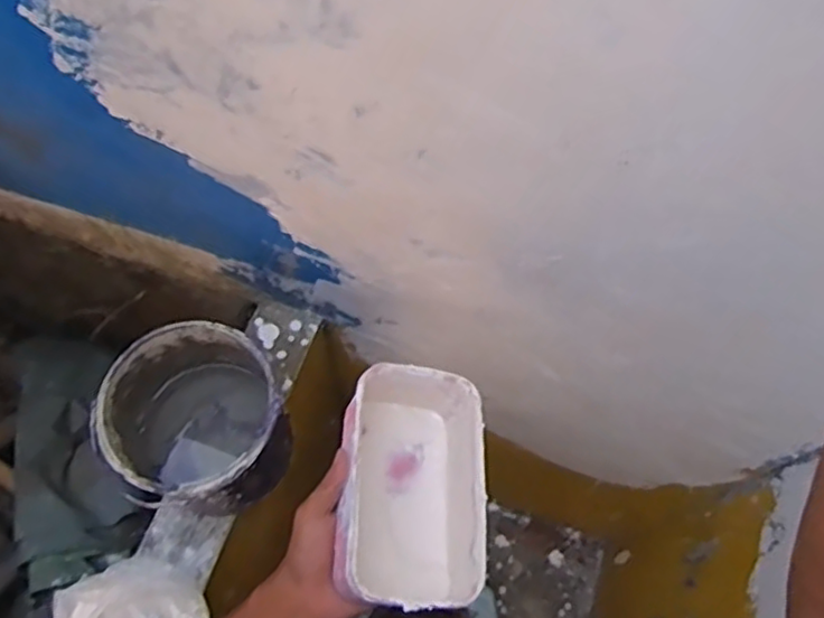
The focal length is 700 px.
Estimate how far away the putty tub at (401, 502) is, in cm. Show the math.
Edge pixels: (419, 366), (408, 612)
Real size ≈ 20.5 cm
Apparent size = √((419 − 408)² + (612 − 366)²) = 246 px
Distance = focal length × real size ÷ apparent size = 700 × 20.5 ÷ 246 = 58.3 cm
